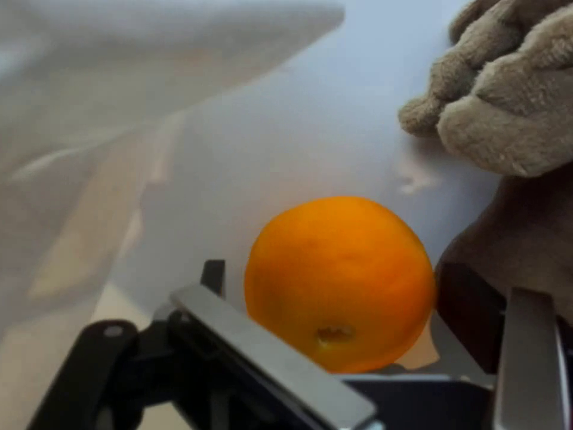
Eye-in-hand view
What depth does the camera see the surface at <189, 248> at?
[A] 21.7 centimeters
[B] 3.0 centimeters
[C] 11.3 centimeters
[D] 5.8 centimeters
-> A
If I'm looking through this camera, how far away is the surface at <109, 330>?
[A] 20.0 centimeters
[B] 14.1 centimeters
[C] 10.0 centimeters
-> C
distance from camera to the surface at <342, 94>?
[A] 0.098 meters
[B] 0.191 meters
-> B
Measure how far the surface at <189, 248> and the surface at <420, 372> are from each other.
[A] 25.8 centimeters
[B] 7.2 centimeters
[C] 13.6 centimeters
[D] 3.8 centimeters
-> C
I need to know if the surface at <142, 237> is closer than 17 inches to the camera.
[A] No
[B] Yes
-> B
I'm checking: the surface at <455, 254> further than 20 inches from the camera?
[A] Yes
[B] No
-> B
